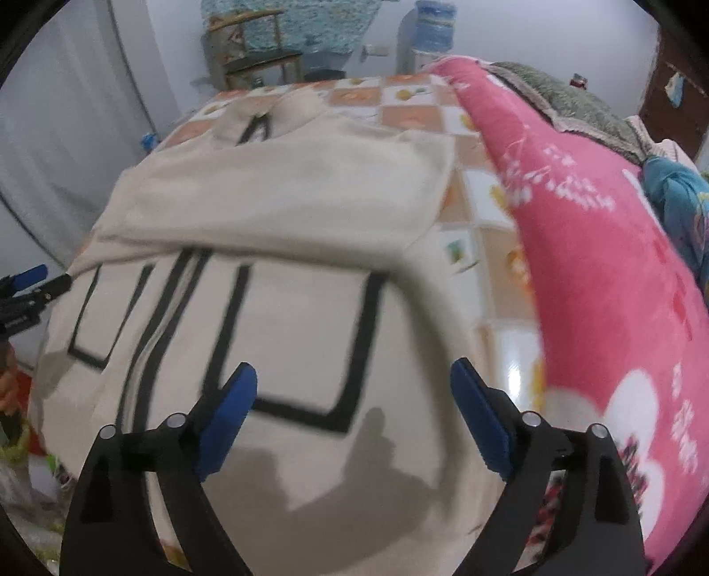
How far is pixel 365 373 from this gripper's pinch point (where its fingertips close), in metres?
0.05

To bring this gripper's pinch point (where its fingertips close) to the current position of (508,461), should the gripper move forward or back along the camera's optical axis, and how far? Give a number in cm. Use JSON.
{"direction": "back", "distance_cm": 7.1}

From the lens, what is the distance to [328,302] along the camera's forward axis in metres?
0.20

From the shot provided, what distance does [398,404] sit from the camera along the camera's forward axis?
162 millimetres

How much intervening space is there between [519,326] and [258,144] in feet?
1.12

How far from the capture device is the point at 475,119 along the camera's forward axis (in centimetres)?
34.5

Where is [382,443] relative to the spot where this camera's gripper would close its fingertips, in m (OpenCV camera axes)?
(0.018, 0.057, 0.022)

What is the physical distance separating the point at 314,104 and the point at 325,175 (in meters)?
0.16

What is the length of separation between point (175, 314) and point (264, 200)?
5.39 inches

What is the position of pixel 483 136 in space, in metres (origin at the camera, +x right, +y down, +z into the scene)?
(0.194, -0.230, 0.320)

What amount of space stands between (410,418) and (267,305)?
0.434 feet

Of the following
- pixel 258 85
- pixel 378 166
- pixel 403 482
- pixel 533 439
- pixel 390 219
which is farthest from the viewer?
pixel 258 85

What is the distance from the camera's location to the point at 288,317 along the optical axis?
7.85 inches

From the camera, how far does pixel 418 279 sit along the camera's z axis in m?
0.19

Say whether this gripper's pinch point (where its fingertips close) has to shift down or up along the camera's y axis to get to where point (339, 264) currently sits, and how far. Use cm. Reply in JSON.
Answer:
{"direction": "up", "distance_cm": 6.0}

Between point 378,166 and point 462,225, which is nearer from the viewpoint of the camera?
point 462,225

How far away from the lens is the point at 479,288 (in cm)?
19.5

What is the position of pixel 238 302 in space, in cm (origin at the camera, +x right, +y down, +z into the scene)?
(-9.1, 0.8, 20.7)

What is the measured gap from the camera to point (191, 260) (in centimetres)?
23.2

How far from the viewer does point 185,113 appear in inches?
48.92

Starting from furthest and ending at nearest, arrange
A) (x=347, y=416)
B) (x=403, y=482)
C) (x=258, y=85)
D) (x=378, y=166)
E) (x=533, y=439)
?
(x=258, y=85), (x=378, y=166), (x=347, y=416), (x=403, y=482), (x=533, y=439)

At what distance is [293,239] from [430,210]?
0.12 m

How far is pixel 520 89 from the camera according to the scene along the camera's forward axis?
1.234ft

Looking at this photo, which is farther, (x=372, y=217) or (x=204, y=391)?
(x=372, y=217)

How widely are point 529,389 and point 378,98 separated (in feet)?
1.61

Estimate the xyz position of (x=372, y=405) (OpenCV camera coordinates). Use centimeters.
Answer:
(1.4, 7.2, 16.5)

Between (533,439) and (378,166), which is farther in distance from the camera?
(378,166)
